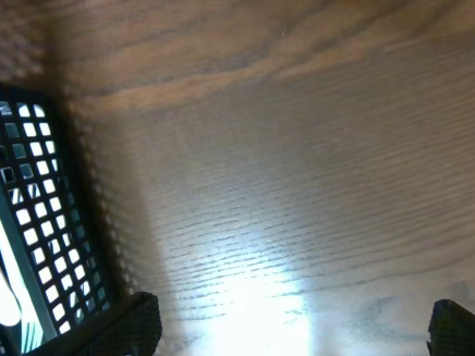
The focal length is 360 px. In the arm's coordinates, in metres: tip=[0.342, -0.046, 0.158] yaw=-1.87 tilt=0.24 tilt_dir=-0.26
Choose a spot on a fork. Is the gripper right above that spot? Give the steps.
Fork: at (29, 328)
Where the gripper would land: (295, 199)
Error right in the image ≈ -0.212 m
Error up in the image ≈ -0.106 m
Image right, in the arm's axes = (cos(yaw), sin(yaw)) = (cos(-1.87), sin(-1.87)) = (-0.295, -0.956)
Image up, in the arm's axes = (-sin(yaw), cos(yaw)) = (0.956, -0.295)
Move = error right × image right + error up × image up = -0.212 × (-0.295, -0.956) + (-0.106) × (0.956, -0.295) = (-0.039, 0.234) m
Goal = tip + move = (0.342, -0.046) + (-0.039, 0.234) = (0.303, 0.188) m
Distance to move = √((-0.039)² + 0.234²) = 0.237 m
Lined up (within 0.02 m)? 0.237 ≥ 0.02, so no
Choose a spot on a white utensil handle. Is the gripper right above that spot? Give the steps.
White utensil handle: at (1, 297)
Where the gripper would land: (295, 199)
Error right in the image ≈ -0.229 m
Error up in the image ≈ -0.079 m
Image right, in the arm's axes = (cos(yaw), sin(yaw)) = (cos(-1.87), sin(-1.87)) = (-0.295, -0.956)
Image up, in the arm's axes = (-sin(yaw), cos(yaw)) = (0.956, -0.295)
Move = error right × image right + error up × image up = -0.229 × (-0.295, -0.956) + (-0.079) × (0.956, -0.295) = (-0.008, 0.242) m
Goal = tip + move = (0.342, -0.046) + (-0.008, 0.242) = (0.334, 0.196) m
Distance to move = √((-0.008)² + 0.242²) = 0.242 m
Lined up (within 0.02 m)? 0.242 ≥ 0.02, so no
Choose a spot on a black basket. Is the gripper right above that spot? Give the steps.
Black basket: at (3, 121)
Where the gripper would land: (295, 199)
Error right in the image ≈ -0.163 m
Error up in the image ≈ 0.056 m
Image right, in the arm's axes = (cos(yaw), sin(yaw)) = (cos(-1.87), sin(-1.87)) = (-0.295, -0.956)
Image up, in the arm's axes = (-sin(yaw), cos(yaw)) = (0.956, -0.295)
Move = error right × image right + error up × image up = -0.163 × (-0.295, -0.956) + 0.056 × (0.956, -0.295) = (0.102, 0.139) m
Goal = tip + move = (0.342, -0.046) + (0.102, 0.139) = (0.444, 0.093) m
Distance to move = √(0.102² + 0.139²) = 0.172 m
Lined up (within 0.02 m)? 0.172 ≥ 0.02, so no
